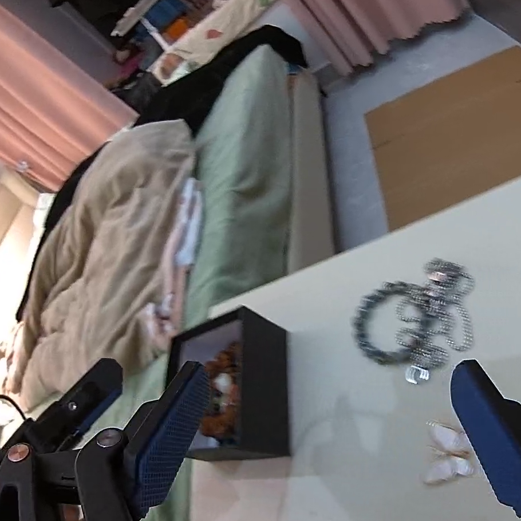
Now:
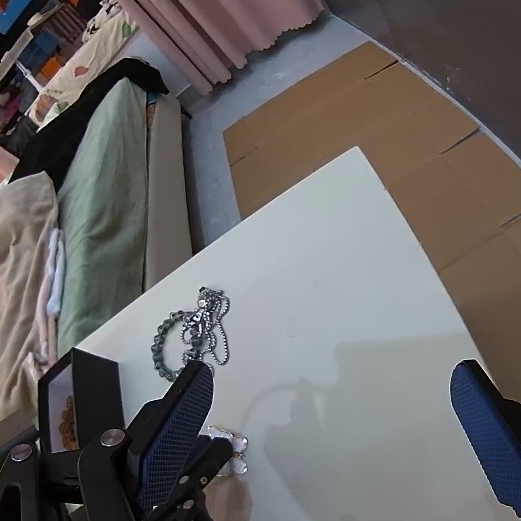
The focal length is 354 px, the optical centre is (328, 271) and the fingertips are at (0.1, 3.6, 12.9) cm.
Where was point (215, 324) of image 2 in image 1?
[451, 303]
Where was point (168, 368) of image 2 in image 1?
[374, 346]
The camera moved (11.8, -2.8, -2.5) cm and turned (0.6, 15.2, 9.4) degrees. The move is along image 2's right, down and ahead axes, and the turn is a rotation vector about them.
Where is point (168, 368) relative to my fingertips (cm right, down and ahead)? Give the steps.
Same point in image 1: (374, 346)
Lens distortion: too large to triangulate
Depth by eye ≈ 28.4 cm
Right of the camera ≈ -14.2 cm
Down from the camera ≈ 8.6 cm
Offset = (right, down, depth) − fingertips = (-14.2, 8.6, 28.4) − (0.1, 3.6, 12.9) = (-14.3, 5.0, 15.5) cm
Is that point where the fingertips would close? no
